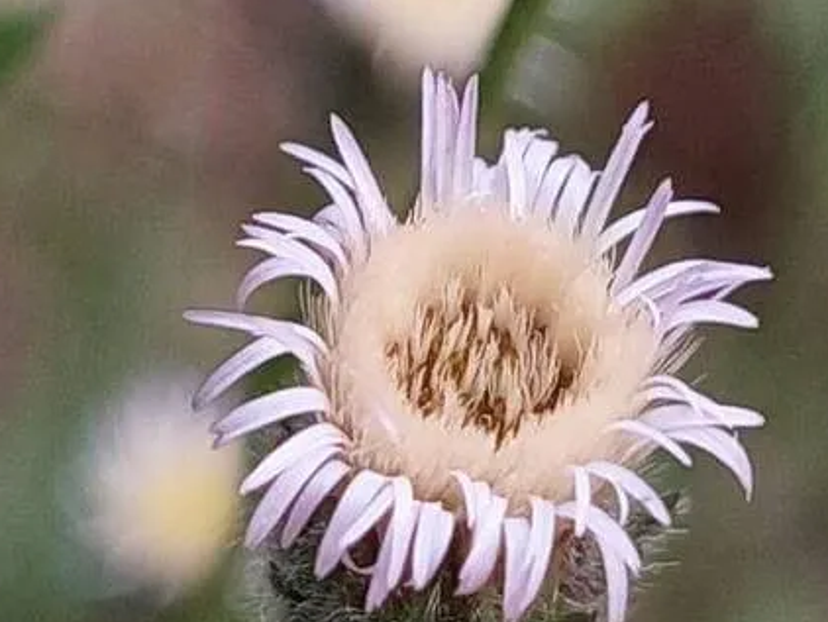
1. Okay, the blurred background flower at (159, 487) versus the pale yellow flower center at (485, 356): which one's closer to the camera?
The pale yellow flower center
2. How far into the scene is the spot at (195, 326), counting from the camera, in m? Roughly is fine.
0.21 metres
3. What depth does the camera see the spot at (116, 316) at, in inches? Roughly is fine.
8 inches
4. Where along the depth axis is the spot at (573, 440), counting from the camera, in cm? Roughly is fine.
10 centimetres
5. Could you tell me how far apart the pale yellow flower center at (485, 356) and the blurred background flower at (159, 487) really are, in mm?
79 millimetres
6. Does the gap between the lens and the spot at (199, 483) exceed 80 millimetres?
Yes
